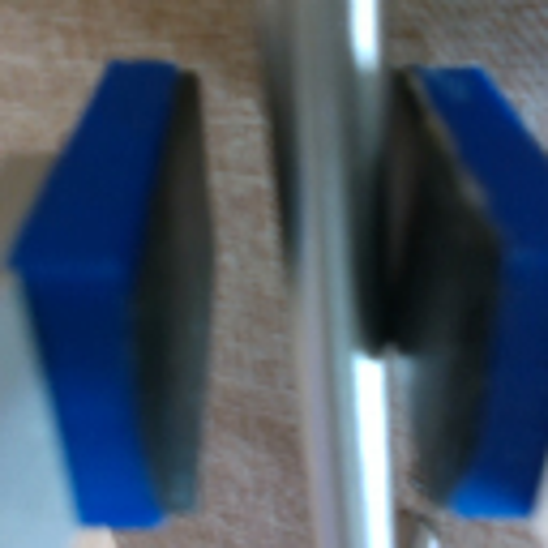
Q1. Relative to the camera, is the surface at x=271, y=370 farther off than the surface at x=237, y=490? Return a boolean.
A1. false

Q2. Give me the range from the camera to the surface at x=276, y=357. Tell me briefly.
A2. 115 millimeters from the camera.

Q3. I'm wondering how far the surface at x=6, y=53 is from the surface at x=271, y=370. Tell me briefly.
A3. Around 74 millimeters.

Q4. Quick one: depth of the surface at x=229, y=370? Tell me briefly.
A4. It's 122 millimeters away.

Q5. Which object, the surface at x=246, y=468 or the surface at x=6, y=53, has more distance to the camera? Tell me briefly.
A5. The surface at x=246, y=468 is the more distant one.

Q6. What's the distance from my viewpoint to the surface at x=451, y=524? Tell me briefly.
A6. Depth: 114 millimeters.

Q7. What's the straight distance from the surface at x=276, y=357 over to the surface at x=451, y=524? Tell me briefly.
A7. They're about 46 millimeters apart.

